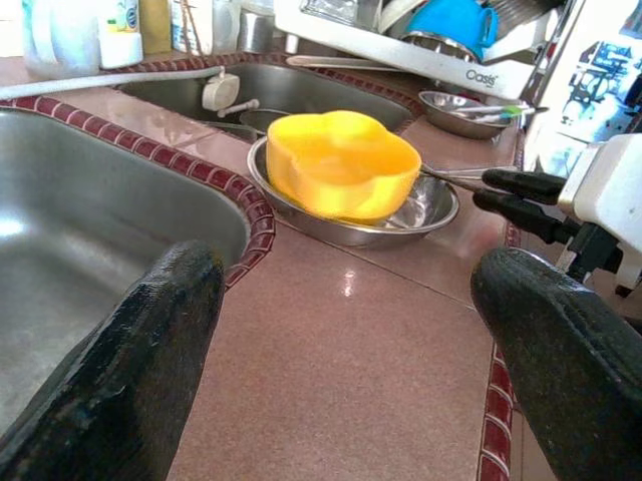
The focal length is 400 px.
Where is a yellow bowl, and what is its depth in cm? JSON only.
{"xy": [337, 162], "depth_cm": 31.8}
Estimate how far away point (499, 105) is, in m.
0.66
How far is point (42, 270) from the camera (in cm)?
40.5
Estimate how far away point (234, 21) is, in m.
0.66
